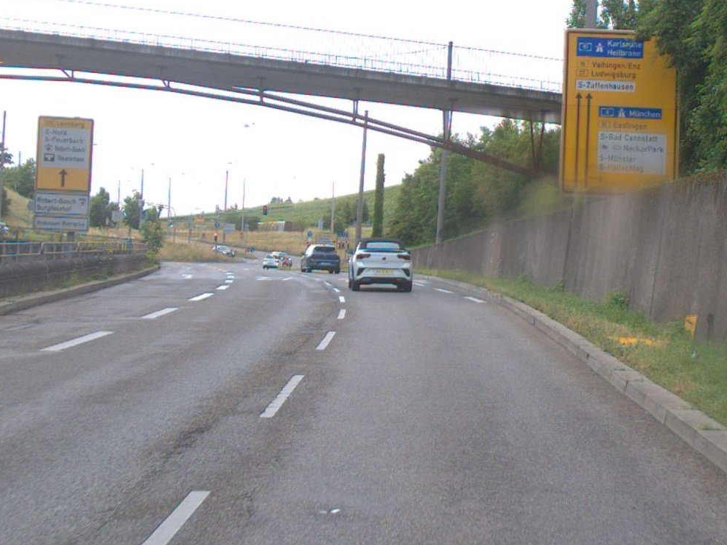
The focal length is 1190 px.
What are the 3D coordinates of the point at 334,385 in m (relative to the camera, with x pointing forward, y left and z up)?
(12.26, 0.30, -1.10)

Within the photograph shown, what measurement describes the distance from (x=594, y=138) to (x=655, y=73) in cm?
204

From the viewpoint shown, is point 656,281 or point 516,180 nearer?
point 656,281

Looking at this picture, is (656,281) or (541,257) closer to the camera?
(656,281)

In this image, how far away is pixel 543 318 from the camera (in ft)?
70.3

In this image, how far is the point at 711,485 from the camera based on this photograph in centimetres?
734

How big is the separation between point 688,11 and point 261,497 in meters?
21.4

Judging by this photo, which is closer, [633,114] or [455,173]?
[633,114]

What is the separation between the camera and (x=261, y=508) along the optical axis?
6.90 m

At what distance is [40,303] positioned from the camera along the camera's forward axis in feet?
81.0

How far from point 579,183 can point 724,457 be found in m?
19.3

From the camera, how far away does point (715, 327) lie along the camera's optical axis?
14.6 metres

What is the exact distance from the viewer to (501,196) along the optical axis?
52.8 m

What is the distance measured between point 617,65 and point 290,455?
20.5 meters

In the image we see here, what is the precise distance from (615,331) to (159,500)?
438 inches

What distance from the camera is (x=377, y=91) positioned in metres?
42.7

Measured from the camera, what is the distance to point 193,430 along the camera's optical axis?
377 inches

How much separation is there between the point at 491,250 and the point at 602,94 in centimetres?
1852

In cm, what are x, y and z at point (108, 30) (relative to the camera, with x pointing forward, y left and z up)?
(4153, 873, 794)

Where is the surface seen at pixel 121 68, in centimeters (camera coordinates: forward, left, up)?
(4400, 875, 708)

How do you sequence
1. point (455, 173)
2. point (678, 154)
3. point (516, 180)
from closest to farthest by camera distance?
point (678, 154) < point (516, 180) < point (455, 173)

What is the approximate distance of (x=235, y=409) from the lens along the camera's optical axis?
1068 centimetres

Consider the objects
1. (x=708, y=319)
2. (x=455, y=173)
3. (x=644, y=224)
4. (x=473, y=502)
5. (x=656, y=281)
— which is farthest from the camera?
(x=455, y=173)
